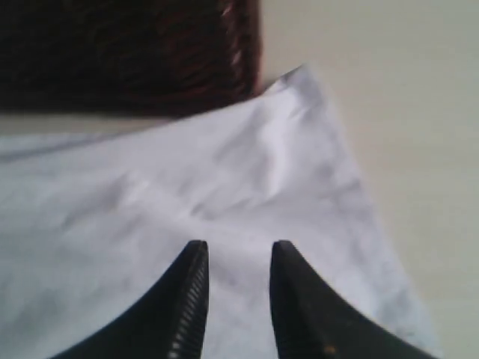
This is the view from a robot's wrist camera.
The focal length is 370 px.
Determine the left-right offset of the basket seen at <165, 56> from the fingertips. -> Approximately 4.5 centimeters left.
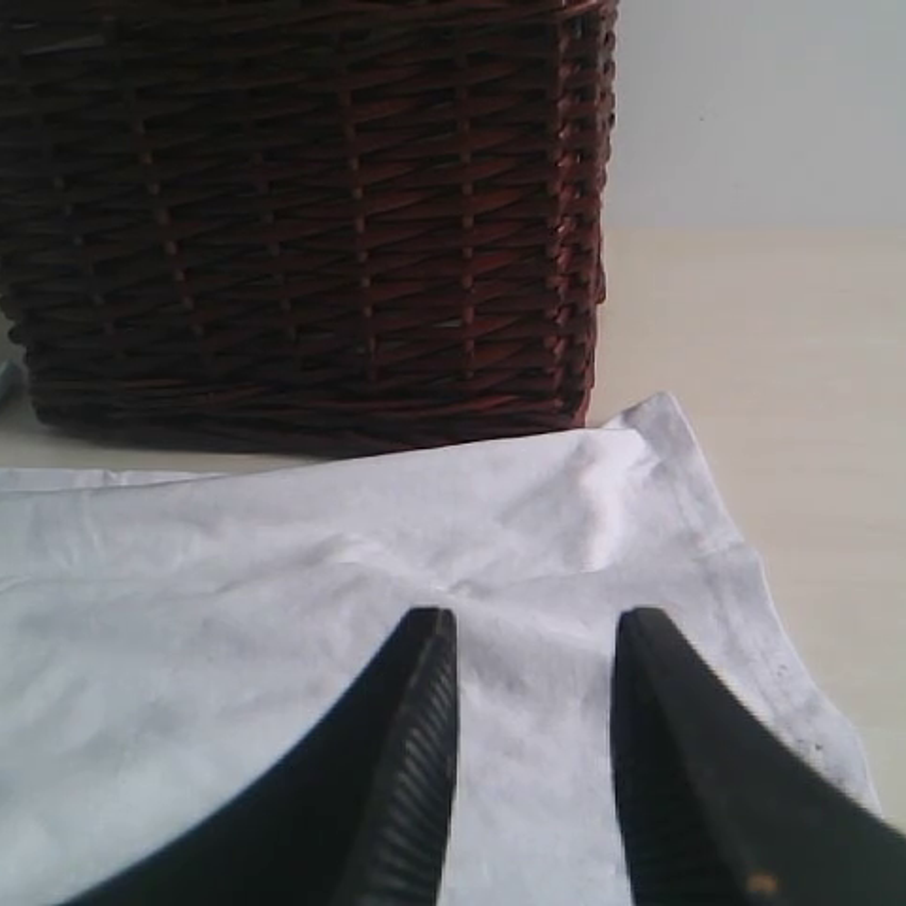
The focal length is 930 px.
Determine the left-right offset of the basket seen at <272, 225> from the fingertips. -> Approximately 10.3 centimeters left.
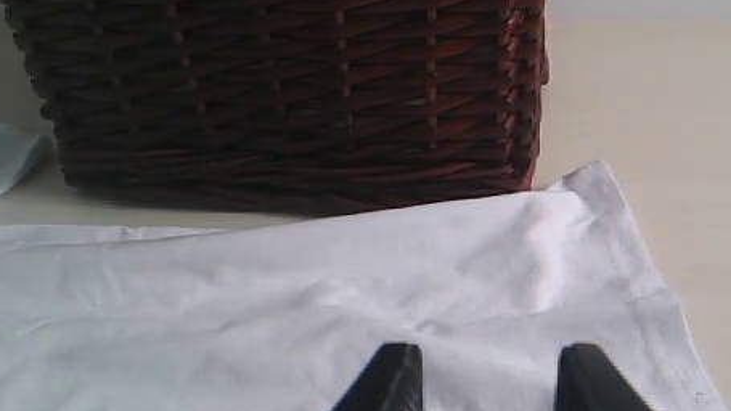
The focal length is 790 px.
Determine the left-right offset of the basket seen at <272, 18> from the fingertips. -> Approximately 10.0 centimeters left.
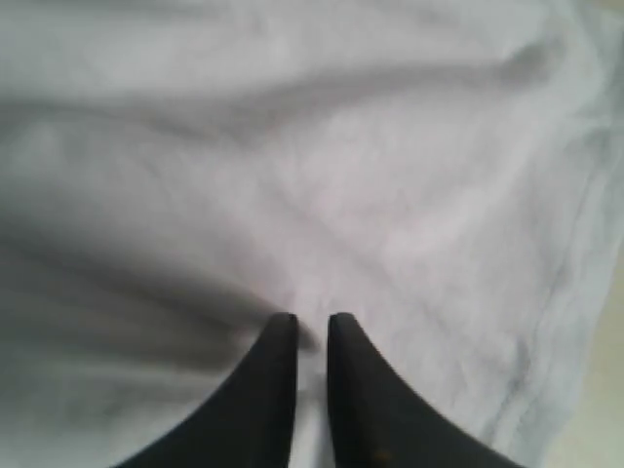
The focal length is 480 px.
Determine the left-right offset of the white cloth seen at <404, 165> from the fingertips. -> Approximately 3.3 centimeters right.
